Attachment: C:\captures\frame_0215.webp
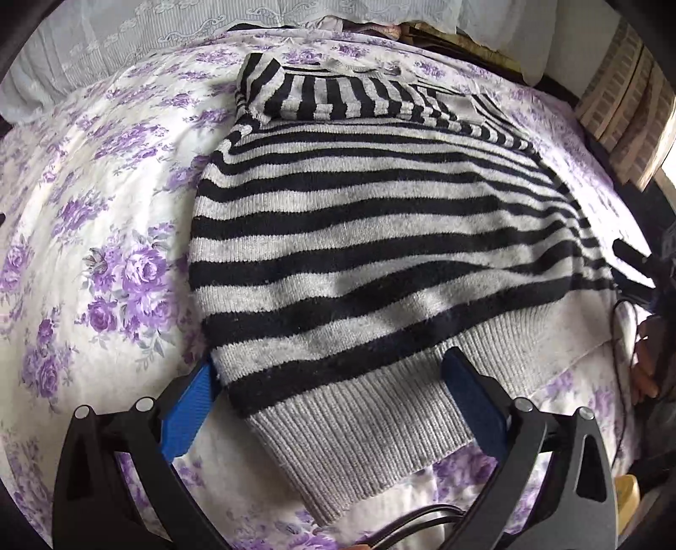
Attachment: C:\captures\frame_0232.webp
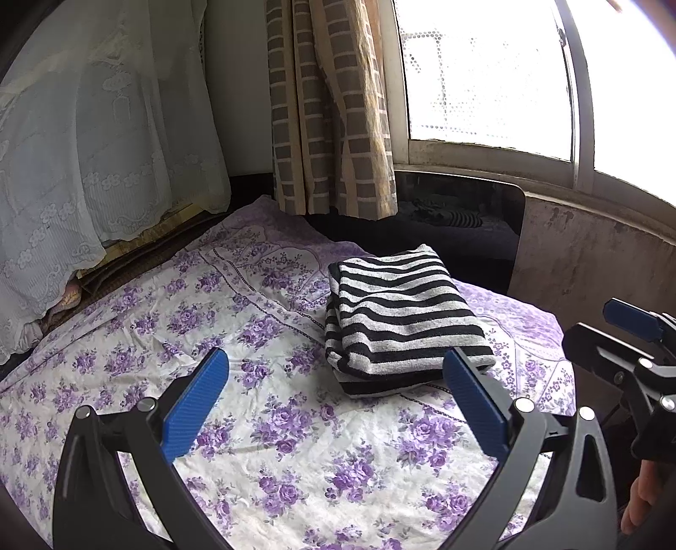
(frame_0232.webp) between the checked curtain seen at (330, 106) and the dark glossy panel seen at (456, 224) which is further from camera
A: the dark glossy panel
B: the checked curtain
A

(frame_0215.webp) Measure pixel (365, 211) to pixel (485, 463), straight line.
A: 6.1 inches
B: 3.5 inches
A

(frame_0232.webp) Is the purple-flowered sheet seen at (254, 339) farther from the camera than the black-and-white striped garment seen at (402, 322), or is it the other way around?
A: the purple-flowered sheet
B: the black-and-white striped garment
A

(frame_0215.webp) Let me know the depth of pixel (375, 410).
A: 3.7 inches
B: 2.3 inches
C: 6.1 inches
A

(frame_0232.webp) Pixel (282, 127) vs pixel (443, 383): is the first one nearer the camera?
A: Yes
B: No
B

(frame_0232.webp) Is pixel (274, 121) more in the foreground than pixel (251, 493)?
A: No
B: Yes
A

